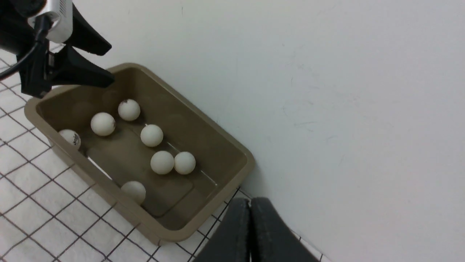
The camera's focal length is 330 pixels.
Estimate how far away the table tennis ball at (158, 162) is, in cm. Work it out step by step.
Actual span ≈ 4.0 cm
Edges: (150, 162), (174, 162)
Apparent span = 174 − 150 = 24 px
Depth = focal length × actual span / apparent span = 330 × 4.0 / 24 = 55.0 cm
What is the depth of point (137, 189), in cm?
51.3
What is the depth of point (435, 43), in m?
0.374
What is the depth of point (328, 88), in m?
0.462
